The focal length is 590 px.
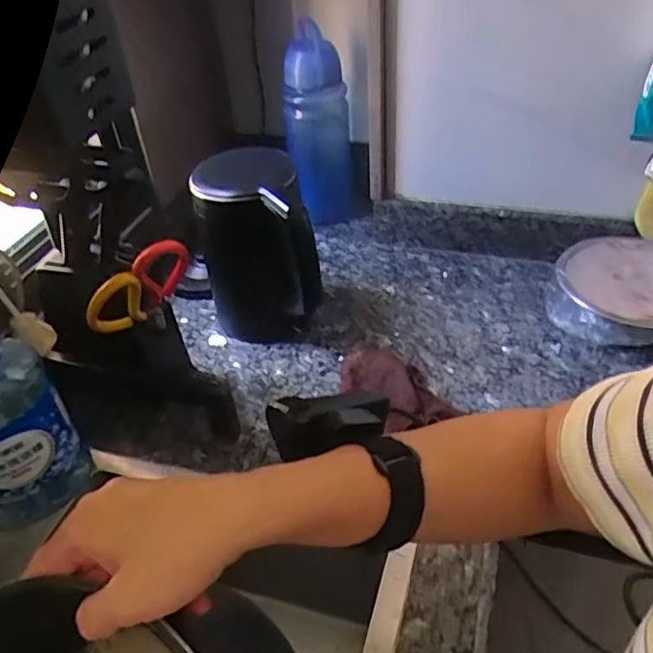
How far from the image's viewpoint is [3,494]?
581 millimetres

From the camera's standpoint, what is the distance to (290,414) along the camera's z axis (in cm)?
35.2

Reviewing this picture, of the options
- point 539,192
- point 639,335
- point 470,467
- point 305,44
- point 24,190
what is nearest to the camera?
point 470,467

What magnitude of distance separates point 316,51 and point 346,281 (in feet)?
1.104

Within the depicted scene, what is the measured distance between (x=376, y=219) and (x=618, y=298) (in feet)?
1.259

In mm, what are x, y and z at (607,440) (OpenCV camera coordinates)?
(142, 57, 294)

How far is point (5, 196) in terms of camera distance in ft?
1.778

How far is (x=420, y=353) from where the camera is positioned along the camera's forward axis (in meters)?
0.775

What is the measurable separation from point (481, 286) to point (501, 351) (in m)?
0.135

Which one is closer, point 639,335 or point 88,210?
point 88,210

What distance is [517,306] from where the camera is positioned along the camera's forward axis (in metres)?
0.825

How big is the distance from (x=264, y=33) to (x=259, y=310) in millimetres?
484

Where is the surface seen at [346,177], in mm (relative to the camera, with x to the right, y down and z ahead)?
(34, -258, 1017)

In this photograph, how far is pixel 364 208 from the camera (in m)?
1.037

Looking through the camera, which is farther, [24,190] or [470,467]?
[24,190]

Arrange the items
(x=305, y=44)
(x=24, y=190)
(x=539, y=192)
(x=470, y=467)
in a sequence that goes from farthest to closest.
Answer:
(x=539, y=192), (x=305, y=44), (x=24, y=190), (x=470, y=467)

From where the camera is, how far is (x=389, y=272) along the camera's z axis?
0.909 metres

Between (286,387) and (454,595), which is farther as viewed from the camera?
(286,387)

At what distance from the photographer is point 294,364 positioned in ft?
2.553

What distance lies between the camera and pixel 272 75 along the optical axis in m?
0.997

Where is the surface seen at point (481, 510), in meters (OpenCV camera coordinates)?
(0.095, 0.113, 0.358)

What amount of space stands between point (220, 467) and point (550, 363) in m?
0.429

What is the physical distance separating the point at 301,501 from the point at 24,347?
1.297 feet
